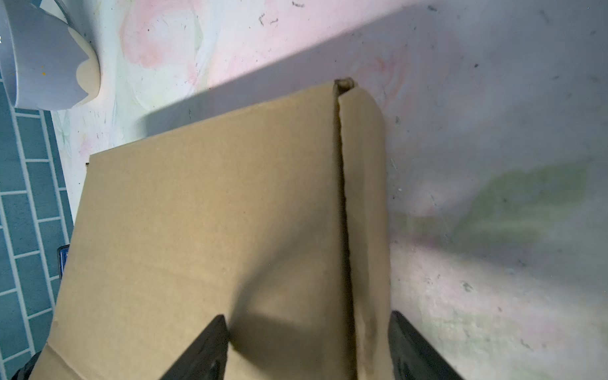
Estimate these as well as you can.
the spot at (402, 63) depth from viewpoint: 11.9 centimeters.
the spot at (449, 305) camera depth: 11.9 centimeters.
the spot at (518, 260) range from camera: 10.3 centimeters.
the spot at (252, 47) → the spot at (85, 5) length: 34.8 centimeters.
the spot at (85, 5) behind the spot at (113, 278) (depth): 16.6 centimeters.
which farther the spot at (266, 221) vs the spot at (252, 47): The spot at (252, 47).
